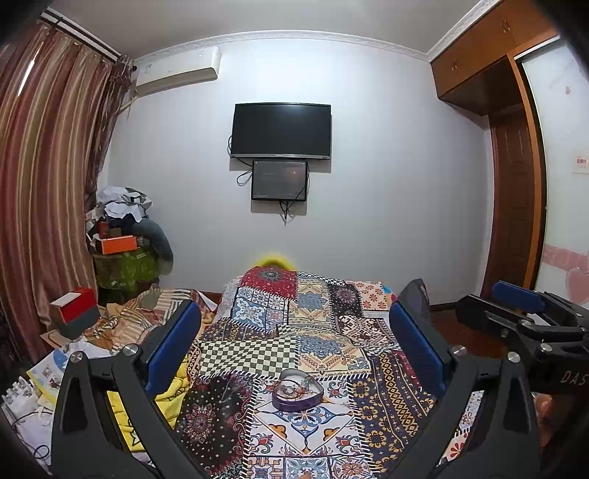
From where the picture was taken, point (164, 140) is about 5.2 ft away.
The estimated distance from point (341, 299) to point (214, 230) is 3.8 ft.
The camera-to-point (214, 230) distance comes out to 5.5 ft.
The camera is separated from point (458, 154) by 5.2 ft.
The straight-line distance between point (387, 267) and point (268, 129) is 4.7 ft.
